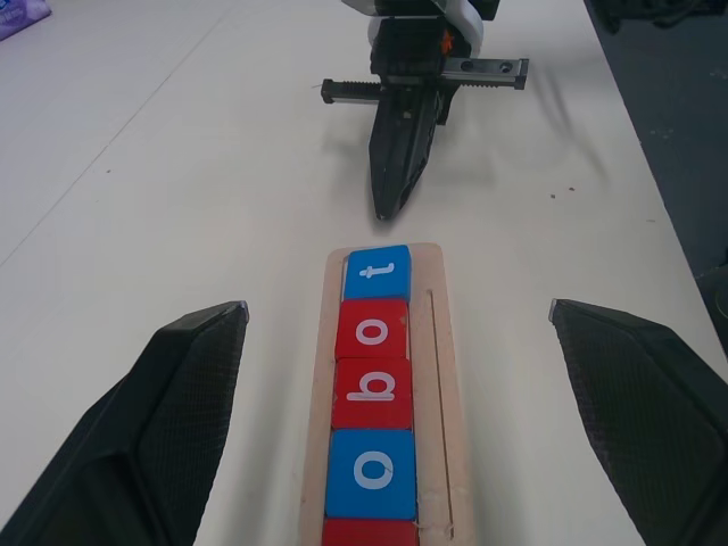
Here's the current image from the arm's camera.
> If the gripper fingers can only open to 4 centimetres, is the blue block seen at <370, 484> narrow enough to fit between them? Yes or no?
Yes
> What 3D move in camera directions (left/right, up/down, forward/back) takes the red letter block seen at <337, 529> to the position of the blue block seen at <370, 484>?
Right by 0.9 centimetres, up by 1.0 centimetres, forward by 0.7 centimetres
